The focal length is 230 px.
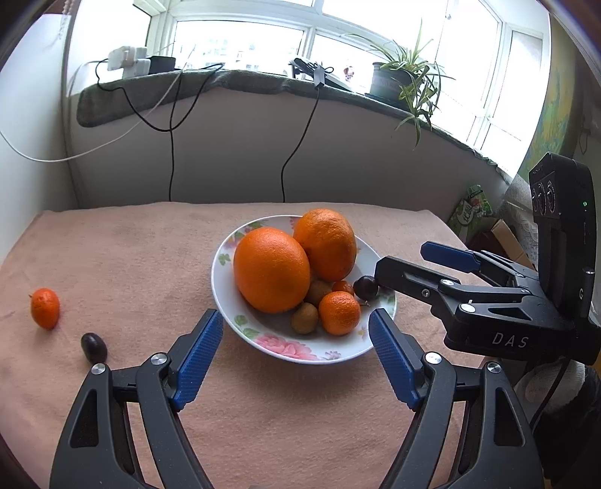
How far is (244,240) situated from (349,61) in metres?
1.29

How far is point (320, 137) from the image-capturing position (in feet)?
1.42

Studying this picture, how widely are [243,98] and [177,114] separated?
4.90 inches

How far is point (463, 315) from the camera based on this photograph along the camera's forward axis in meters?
0.07

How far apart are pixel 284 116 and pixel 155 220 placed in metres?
0.30

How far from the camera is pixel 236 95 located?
336 mm

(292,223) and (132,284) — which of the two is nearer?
(132,284)

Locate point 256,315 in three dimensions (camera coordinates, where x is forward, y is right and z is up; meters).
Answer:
(0.189, -0.033, -0.055)

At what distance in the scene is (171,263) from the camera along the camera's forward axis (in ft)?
0.74

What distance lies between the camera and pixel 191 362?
74 millimetres

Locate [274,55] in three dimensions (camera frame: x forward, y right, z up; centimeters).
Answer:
(86.0, -10.9, 98.4)

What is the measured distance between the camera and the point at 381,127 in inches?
17.73

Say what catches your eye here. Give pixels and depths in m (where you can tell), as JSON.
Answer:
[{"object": "potted plant", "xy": [405, 79], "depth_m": 0.375}, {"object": "small mandarin", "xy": [45, 307]}, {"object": "floral white plate", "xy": [285, 350], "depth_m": 0.157}, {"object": "dark plum", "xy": [94, 347]}]

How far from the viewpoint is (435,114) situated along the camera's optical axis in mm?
1225

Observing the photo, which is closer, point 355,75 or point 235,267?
point 235,267

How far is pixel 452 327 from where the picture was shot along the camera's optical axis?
7.7 cm

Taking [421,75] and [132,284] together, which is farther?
[421,75]

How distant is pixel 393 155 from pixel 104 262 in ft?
2.01
